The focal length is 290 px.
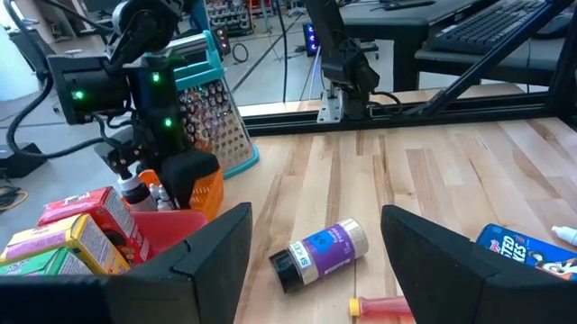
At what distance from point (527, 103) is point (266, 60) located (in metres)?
3.963

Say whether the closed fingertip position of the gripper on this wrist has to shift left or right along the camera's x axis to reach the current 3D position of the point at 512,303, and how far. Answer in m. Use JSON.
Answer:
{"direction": "right", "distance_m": 0.029}

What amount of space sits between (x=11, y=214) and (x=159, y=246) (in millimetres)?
2490

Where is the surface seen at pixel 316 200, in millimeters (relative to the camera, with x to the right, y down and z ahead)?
(40, 56, 459)

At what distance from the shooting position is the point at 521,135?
1.657 ft

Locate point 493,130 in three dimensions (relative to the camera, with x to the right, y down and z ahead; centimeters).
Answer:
(37.2, -6.4, 53.2)

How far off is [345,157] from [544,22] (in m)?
0.376

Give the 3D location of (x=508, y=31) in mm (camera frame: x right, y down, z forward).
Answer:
(508, -311, 676)

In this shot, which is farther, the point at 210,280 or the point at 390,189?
the point at 390,189

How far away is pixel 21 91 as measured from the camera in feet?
13.815

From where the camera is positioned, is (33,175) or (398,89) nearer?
(398,89)

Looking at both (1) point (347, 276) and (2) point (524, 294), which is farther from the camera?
(1) point (347, 276)

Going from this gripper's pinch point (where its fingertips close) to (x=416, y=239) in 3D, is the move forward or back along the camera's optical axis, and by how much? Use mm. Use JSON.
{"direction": "back", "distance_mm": 27}

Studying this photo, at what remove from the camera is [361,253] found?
13.38 inches

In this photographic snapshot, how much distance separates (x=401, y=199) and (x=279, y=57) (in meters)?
4.112

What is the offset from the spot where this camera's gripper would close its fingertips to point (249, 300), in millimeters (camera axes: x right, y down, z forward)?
(-58, 138, 226)

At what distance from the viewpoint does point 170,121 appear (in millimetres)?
378

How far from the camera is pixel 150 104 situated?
362mm

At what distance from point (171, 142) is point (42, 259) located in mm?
181

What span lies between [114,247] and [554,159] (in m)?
0.632

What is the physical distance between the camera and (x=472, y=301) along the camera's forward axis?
0.200ft

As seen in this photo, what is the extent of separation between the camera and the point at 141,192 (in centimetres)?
42.5

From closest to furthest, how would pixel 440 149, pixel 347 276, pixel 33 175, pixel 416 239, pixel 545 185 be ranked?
1. pixel 416 239
2. pixel 347 276
3. pixel 545 185
4. pixel 440 149
5. pixel 33 175

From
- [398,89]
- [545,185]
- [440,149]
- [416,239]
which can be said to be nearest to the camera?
[416,239]

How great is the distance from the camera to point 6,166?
2.456m

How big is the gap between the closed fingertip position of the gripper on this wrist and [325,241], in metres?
0.232

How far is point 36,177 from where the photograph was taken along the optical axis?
2.500m
